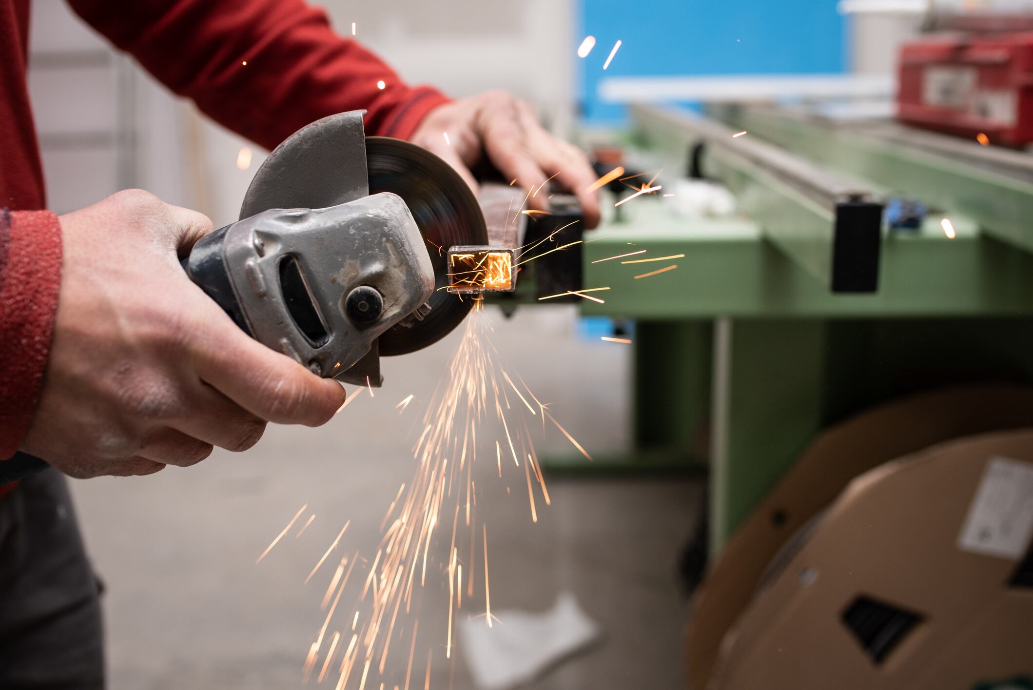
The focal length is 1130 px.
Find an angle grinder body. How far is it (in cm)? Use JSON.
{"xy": [342, 249], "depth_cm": 57.9}
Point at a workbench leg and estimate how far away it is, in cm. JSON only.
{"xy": [759, 411], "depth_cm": 118.4}
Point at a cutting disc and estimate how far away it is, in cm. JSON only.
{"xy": [436, 225], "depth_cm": 64.7}
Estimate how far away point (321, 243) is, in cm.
57.8
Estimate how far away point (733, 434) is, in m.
1.184
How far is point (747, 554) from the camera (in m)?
1.182
